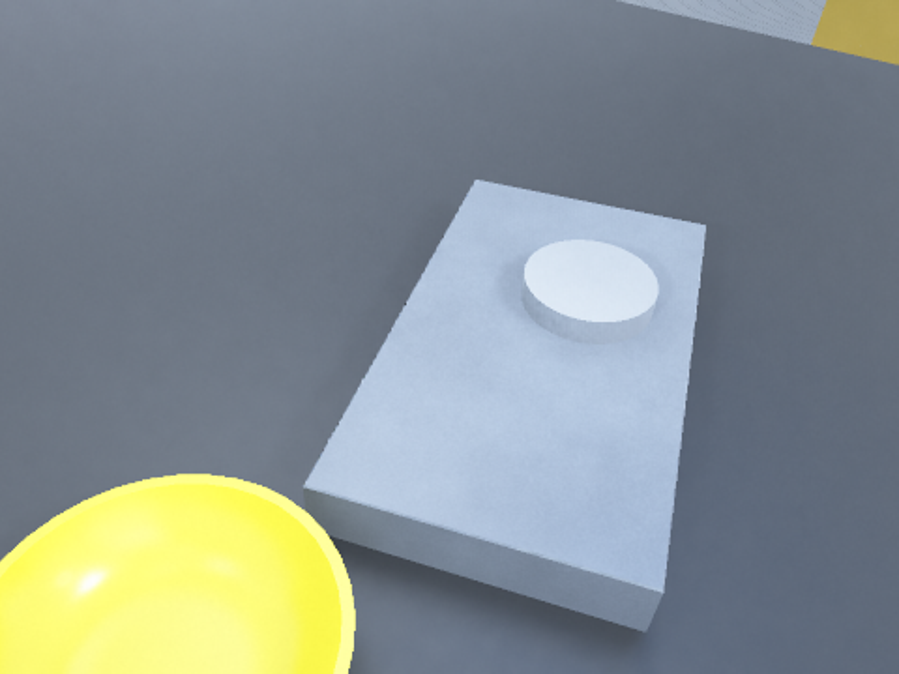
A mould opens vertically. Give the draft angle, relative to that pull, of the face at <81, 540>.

31 degrees.

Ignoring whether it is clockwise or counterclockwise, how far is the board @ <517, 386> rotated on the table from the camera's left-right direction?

73 degrees.

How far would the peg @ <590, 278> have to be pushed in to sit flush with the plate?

1.0 cm.

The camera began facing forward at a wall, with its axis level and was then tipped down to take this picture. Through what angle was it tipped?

42 degrees.

